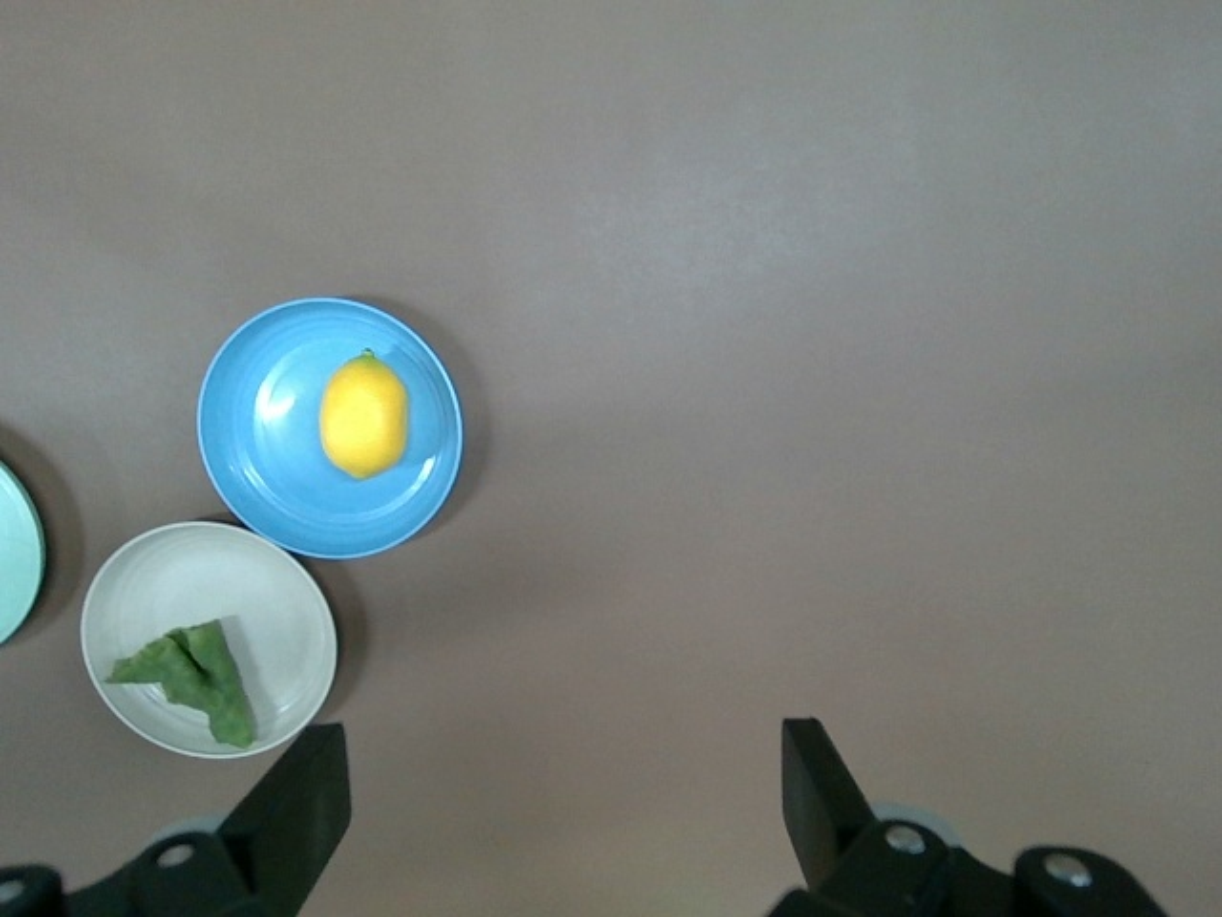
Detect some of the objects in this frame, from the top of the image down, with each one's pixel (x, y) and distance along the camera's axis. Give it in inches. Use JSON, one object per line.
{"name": "blue plate", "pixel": [258, 400], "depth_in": 22.3}
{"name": "yellow lemon", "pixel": [363, 411], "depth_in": 20.2}
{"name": "mint green plate", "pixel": [21, 535], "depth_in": 22.2}
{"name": "white plate", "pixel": [277, 621], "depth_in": 23.3}
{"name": "green leaf", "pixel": [193, 667], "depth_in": 22.9}

